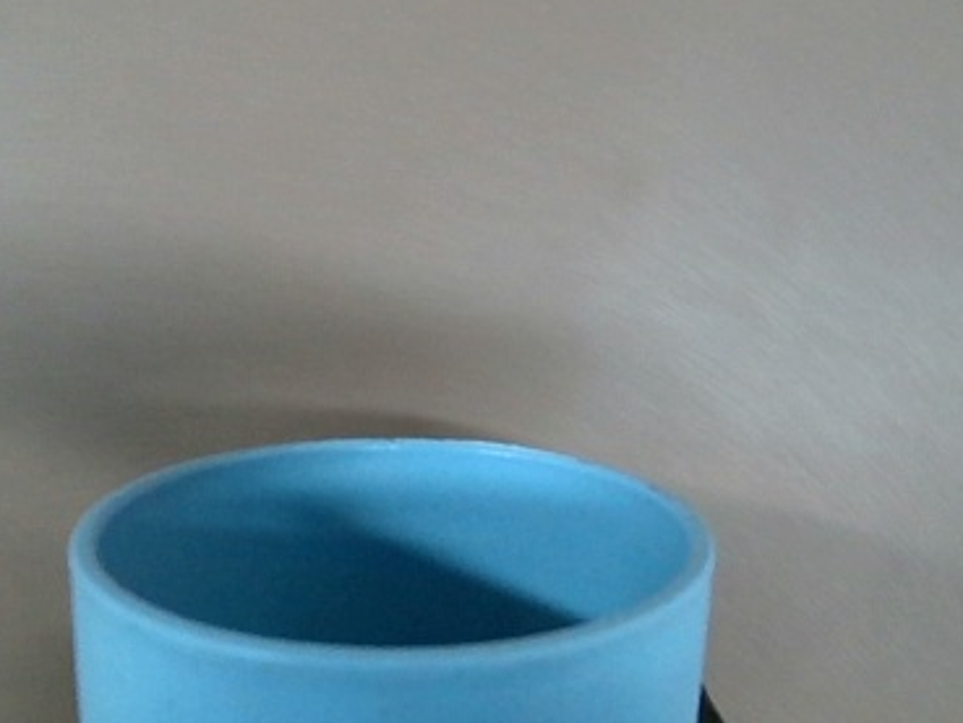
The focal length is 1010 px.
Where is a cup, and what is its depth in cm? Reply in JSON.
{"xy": [392, 672], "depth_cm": 9.2}
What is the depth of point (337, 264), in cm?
20.4
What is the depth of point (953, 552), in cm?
19.9
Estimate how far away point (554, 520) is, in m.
0.151
